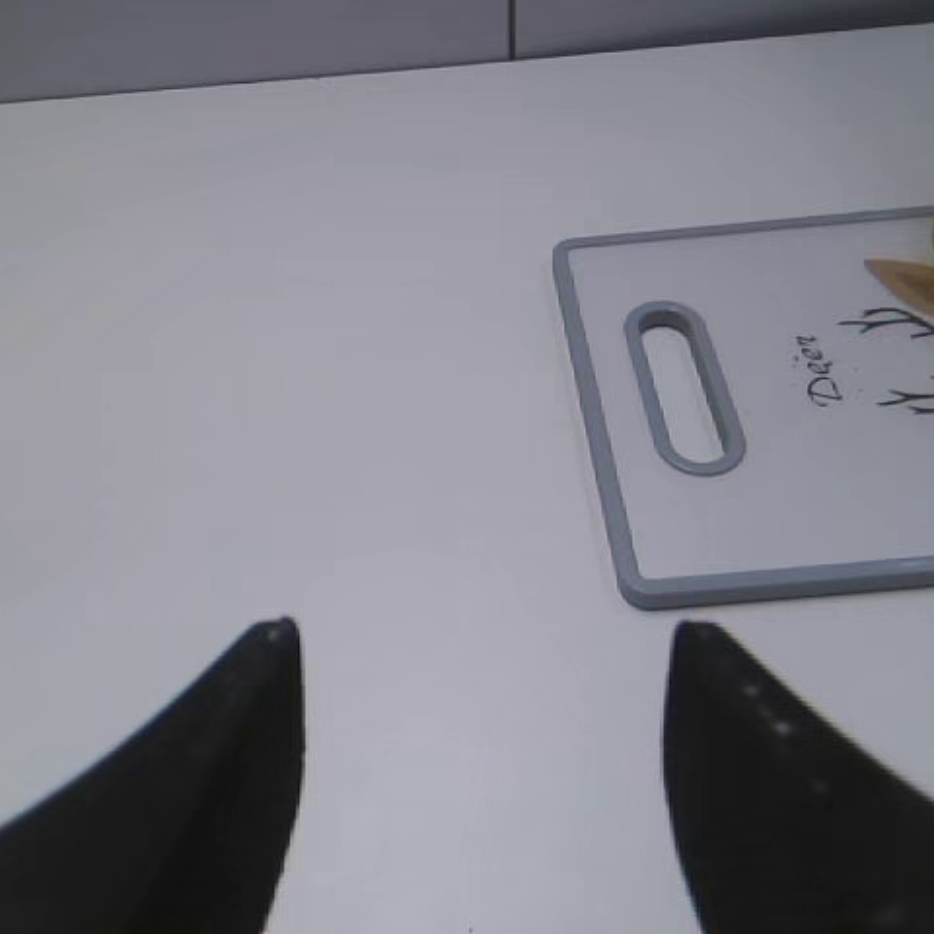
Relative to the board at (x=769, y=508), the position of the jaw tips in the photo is lower.
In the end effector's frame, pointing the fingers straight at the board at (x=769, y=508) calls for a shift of 12.4 cm right and 9.5 cm down.
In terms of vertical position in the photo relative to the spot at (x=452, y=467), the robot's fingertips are further down.
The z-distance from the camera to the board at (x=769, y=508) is 40.1 cm.
